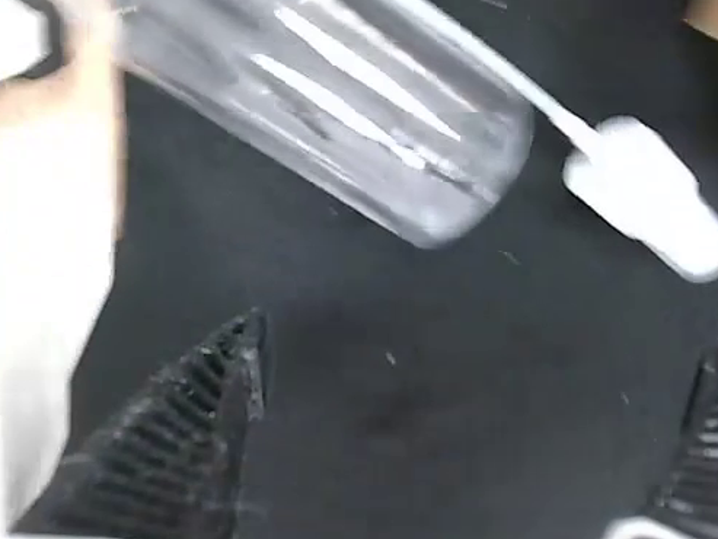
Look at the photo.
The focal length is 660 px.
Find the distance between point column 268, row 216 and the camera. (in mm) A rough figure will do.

184 millimeters.

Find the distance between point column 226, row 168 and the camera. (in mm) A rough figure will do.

175 millimeters.

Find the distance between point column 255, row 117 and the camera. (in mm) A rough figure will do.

169 millimeters.

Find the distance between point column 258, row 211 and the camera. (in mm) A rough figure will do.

183 millimeters.

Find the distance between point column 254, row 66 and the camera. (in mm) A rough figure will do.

163 millimeters.

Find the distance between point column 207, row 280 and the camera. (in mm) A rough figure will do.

192 millimeters.

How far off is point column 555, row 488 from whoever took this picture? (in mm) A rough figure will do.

258 millimeters.

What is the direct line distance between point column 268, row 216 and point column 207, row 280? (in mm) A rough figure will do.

27 millimeters.

